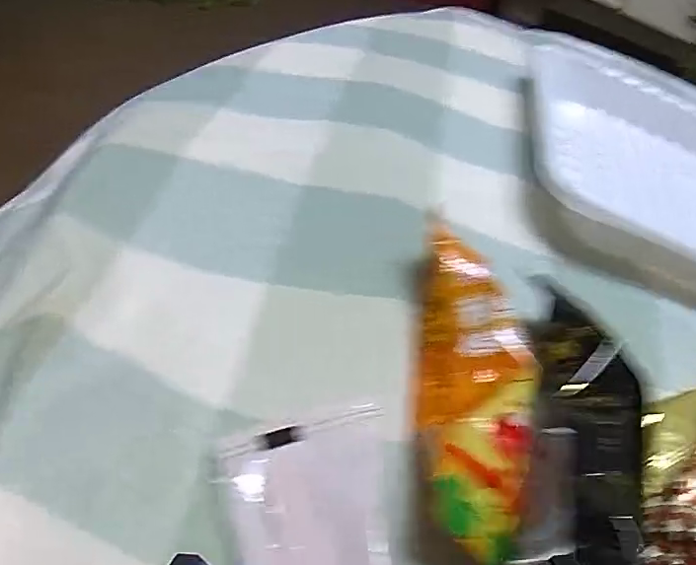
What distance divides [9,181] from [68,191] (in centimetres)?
90.7

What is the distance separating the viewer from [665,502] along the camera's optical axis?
0.14 m

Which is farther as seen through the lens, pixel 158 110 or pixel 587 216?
pixel 158 110

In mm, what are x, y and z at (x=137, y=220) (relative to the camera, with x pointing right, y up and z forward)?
(-74, 24, 208)

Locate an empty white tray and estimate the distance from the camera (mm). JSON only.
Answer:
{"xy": [677, 193], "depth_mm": 312}

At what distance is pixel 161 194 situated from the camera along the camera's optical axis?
8.66 inches

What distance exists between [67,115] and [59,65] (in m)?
0.25

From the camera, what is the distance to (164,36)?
1.39 metres

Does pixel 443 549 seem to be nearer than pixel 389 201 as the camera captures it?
Yes

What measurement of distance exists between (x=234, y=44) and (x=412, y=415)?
1401 millimetres

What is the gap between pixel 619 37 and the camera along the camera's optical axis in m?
1.80

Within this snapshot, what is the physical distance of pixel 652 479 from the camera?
0.15 m

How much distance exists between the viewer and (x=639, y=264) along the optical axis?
0.23m

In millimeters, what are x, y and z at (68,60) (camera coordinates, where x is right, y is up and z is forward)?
(-649, 553, 1273)

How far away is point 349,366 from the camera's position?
0.18m

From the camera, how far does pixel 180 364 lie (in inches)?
6.72

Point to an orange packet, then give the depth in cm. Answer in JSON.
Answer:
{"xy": [470, 381], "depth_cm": 15.8}

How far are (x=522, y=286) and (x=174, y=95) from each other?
0.18 metres

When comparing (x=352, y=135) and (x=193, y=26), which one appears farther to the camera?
(x=193, y=26)
